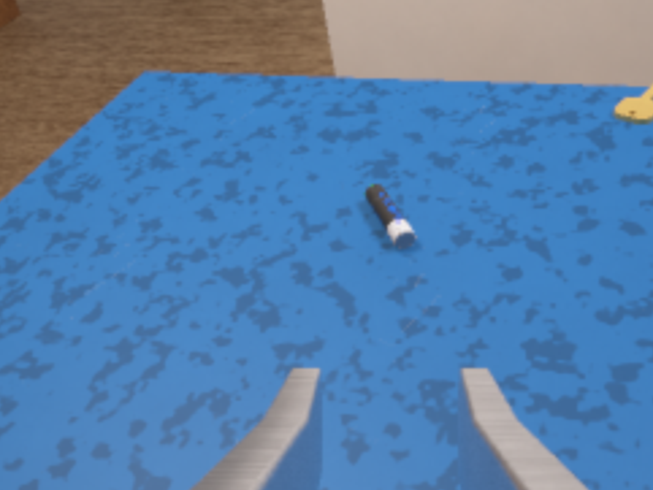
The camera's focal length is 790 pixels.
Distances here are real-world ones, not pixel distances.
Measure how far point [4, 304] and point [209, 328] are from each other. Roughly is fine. approx. 107 millimeters
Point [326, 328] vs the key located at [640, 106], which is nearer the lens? point [326, 328]
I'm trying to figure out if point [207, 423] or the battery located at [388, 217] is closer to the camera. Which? point [207, 423]
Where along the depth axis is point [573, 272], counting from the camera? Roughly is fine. approx. 337 millimeters
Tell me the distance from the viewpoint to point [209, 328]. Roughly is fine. approx. 349 millimeters
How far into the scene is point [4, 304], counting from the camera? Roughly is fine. approx. 386 millimeters
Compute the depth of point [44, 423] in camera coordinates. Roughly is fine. approx. 323 millimeters
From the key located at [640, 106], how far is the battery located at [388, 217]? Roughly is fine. approx. 168 millimeters
